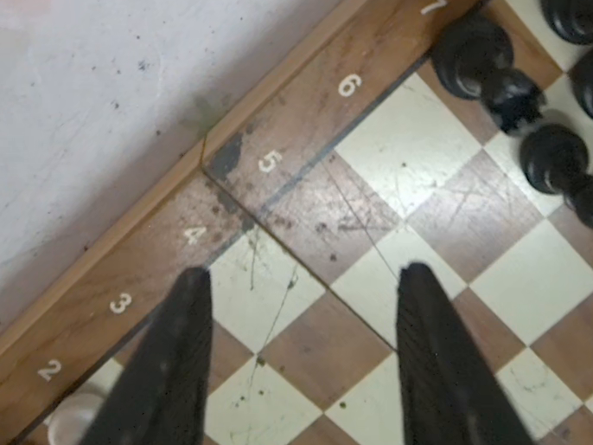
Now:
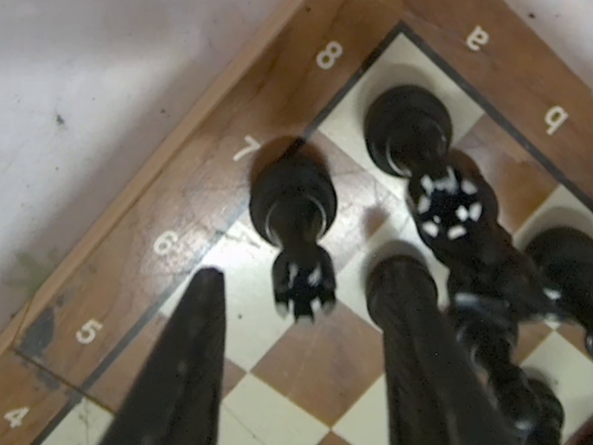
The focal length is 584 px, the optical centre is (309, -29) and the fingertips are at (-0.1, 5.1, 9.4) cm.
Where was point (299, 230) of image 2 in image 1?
[491, 70]
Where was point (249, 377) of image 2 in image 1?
[403, 225]
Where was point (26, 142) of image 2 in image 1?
out of view
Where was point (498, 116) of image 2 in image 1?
out of view
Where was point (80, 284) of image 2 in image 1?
[269, 114]
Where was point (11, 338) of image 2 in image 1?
[197, 161]
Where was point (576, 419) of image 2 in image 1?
out of view
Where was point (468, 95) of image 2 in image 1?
out of view
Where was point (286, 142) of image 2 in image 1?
[469, 3]
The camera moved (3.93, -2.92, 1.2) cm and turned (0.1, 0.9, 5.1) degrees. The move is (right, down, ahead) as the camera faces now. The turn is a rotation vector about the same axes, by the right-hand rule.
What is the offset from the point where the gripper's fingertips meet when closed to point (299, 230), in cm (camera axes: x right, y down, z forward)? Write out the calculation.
Match in image 1: (491, 70)
Lens distortion: small
Corrected for the turn = (491, 70) rotated by (-0.1, -0.9, -5.1) degrees = (489, 54)
Disparity in x = 489 - 299 = 190 px
Pixels from centre = 489 - 309 = 180 px
Depth = (focal length * move right - pixels from centre * move ahead) / disparity = (584 * 3.93 - 180 * 1.2) / 190 = (2295.12 - 216) / 190 = 2079.12 / 190 = 10.9 cm
Right of the camera ≈ -0.2 cm
Down from the camera ≈ 4.5 cm
Offset = (right, down, depth) - fingertips = (-0.2, 4.5, 10.9) - (-0.1, 5.1, 9.4) = (-0.1, -0.6, 1.5) cm
Would closing now pinch that exact spot? no
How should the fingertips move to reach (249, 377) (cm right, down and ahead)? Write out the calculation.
Match in image 1: (403, 225)
Lens distortion: small
Corrected for the turn = (403, 225) rotated by (-0.1, -0.9, -5.1) degrees = (416, 217)
Disparity in x = 416 - 249 = 167 px
Pixels from centre = 416 - 309 = 107 px
Depth = (focal length * move right - pixels from centre * move ahead) / disparity = (584 * 3.93 - 107 * 1.2) / 167 = (2295.12 - 128.4) / 167 = 2166.72 / 167 = 13.0 cm
Right of the camera ≈ -1.3 cm
Down from the camera ≈ 8.5 cm
Offset = (right, down, depth) - fingertips = (-1.3, 8.5, 13.0) - (-0.1, 5.1, 9.4) = (-1.2, 3.4, 3.6) cm
Would closing now pinch that exact spot? no
